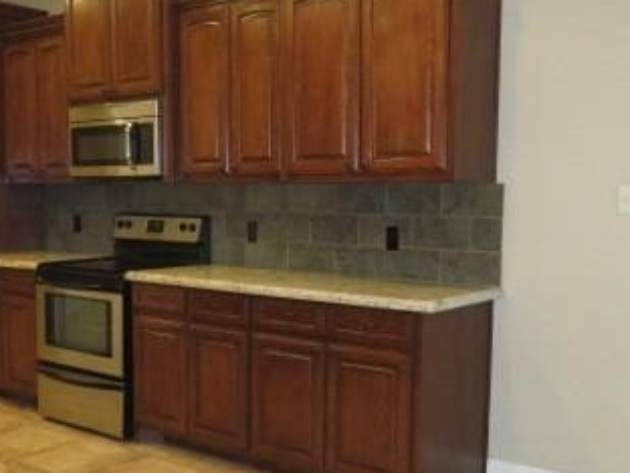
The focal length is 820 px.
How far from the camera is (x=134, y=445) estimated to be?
4110 mm

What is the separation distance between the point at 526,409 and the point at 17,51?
374cm

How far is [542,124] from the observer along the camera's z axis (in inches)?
136

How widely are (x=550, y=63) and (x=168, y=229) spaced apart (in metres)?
2.29

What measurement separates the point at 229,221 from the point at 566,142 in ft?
6.15

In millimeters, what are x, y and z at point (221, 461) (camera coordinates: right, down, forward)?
(-450, 1081, 3869)

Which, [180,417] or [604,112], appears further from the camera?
[180,417]

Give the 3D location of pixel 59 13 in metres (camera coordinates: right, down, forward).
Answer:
(-1.61, -1.39, 5.23)

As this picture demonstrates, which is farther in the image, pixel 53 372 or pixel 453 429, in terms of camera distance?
pixel 53 372

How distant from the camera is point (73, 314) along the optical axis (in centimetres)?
436

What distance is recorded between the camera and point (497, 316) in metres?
3.60

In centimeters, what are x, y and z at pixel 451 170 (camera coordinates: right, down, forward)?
(54, -26, 327)

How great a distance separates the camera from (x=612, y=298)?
3289 mm

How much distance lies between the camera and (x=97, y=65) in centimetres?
443

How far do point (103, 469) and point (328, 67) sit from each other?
2090mm

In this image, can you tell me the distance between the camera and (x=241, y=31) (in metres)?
3.92

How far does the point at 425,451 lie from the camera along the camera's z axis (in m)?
3.18

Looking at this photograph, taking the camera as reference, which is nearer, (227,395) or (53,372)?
(227,395)

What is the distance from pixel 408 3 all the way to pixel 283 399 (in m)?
1.73

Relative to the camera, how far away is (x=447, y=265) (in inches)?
145

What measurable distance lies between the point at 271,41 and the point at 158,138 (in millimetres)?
808
